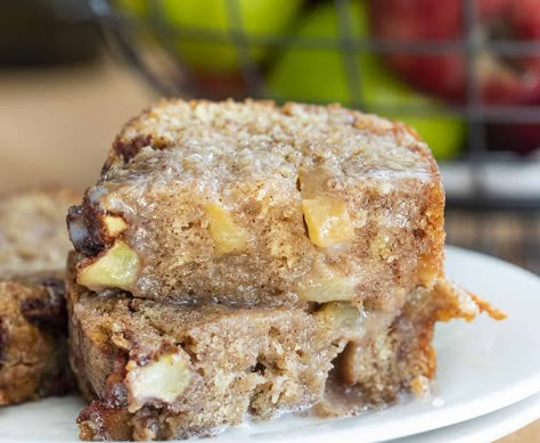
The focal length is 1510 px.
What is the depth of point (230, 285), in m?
0.398
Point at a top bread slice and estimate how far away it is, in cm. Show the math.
Location: (263, 206)
Opposite edges: (72, 210), (441, 206)
Size in the image = √((441 − 72)² + (210 − 206)²) = 369 px
Physical size ≈ 9.7 cm
Distance from the camera = focal length × physical size ÷ size in the image = 1510 × 9.7 ÷ 369 = 39.7 cm
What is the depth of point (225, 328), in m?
0.387
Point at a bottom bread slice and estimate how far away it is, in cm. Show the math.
Location: (242, 359)
Opposite edges: (78, 372), (477, 311)
Size in the image = √((477 − 78)² + (372 − 311)²) = 404 px
Physical size ≈ 10.5 cm
Distance from the camera = focal length × physical size ÷ size in the image = 1510 × 10.5 ÷ 404 = 39.2 cm
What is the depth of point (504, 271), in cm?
47.7
